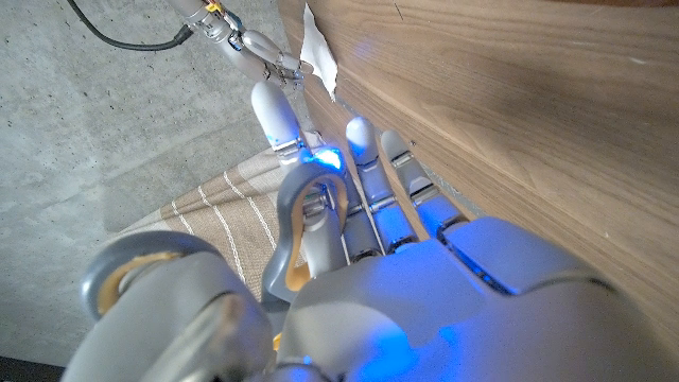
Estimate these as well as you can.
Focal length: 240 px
Q1. what's the real distance pixel (80, 192) to pixel (67, 179)
(Unit: centimetres)
A1. 4.9 centimetres

Q2. Please tell me whether pixel (506, 188) or pixel (167, 66) is farther from the camera.
A2. pixel (167, 66)

Q3. Camera-to-pixel (80, 192) range in centimetres?
A3. 76.7 centimetres

Q4. How much farther away does pixel (67, 179) sit than pixel (585, 202) in centimetres?
A4. 54.3 centimetres

Q5. Would you say pixel (271, 249) sits under 100 centimetres away from the camera?
A5. yes

